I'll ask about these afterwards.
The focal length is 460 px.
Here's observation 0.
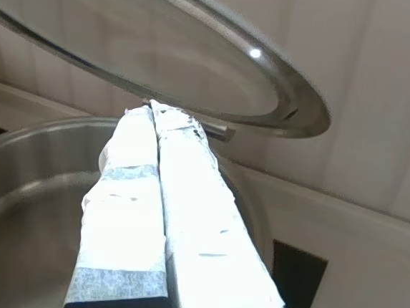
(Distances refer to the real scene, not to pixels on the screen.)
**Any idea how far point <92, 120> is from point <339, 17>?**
The distance separating point <92, 120> and point <339, 17> is roughly 27.4cm.

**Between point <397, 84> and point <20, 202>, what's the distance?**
The actual distance between point <397, 84> and point <20, 202> is close to 40.9cm.

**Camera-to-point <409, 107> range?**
The z-distance from the camera to point <409, 107> is 47.6cm.

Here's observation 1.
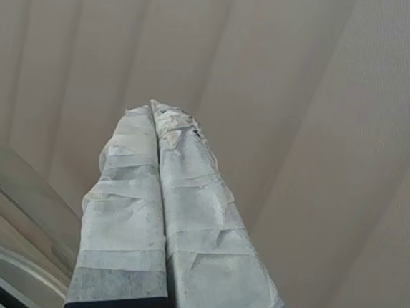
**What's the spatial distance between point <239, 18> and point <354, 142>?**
The distance of point <239, 18> from point <354, 142> is about 11.4cm.

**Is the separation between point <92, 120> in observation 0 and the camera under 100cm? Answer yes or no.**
yes

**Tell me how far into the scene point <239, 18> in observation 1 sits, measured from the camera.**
The estimated depth of point <239, 18> in observation 1 from the camera is 33.1cm.

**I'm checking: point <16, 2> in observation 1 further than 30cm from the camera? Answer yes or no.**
yes

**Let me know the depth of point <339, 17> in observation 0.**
The depth of point <339, 17> in observation 0 is 45.3cm.

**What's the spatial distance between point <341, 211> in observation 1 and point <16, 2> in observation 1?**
The actual distance between point <341, 211> in observation 1 and point <16, 2> in observation 1 is close to 36.0cm.

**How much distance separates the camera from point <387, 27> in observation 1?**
The distance from the camera to point <387, 27> in observation 1 comes out to 29.1cm.

